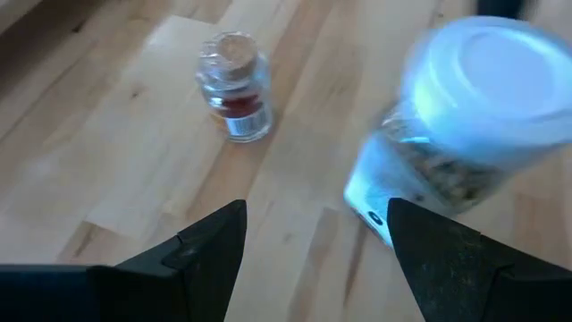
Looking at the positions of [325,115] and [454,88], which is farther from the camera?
[325,115]

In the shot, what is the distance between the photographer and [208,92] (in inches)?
6.01

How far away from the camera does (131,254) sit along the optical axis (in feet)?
0.52

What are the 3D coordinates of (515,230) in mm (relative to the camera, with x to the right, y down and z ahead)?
(129, 38, 162)

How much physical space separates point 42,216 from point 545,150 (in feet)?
0.77

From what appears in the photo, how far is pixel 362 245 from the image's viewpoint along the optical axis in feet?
0.53

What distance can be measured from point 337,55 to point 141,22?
0.17 m

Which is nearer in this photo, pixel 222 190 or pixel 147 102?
pixel 222 190

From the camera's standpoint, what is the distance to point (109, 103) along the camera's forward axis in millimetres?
209

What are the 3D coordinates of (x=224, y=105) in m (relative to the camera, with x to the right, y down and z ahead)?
(-0.035, -0.032, 0.159)

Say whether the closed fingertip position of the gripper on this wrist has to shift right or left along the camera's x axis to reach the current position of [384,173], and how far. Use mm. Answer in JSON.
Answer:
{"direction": "right", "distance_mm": 28}

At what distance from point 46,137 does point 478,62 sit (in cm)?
24.8

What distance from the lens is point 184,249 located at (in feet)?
0.22

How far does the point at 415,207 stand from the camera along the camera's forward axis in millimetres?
94

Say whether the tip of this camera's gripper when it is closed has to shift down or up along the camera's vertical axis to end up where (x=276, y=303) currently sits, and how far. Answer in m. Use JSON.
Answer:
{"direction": "down", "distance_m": 0.053}

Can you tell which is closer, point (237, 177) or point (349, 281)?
point (349, 281)

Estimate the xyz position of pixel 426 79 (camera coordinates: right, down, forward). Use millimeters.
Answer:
(37, -22, 76)

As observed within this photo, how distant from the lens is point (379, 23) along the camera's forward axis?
0.802 ft

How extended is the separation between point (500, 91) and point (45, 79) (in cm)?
28.8

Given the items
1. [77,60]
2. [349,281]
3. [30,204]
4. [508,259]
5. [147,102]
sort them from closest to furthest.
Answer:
1. [508,259]
2. [349,281]
3. [30,204]
4. [147,102]
5. [77,60]

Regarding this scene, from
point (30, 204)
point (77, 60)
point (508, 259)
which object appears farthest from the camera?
point (77, 60)

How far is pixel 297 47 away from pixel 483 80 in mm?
179

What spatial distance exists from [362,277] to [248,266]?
0.06m

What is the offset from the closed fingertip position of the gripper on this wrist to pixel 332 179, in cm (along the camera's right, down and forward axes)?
(1.7, -0.9, 6.9)

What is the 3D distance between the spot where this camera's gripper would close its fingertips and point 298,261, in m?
0.06

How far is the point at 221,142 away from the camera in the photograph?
19.2cm

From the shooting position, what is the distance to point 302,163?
0.604ft
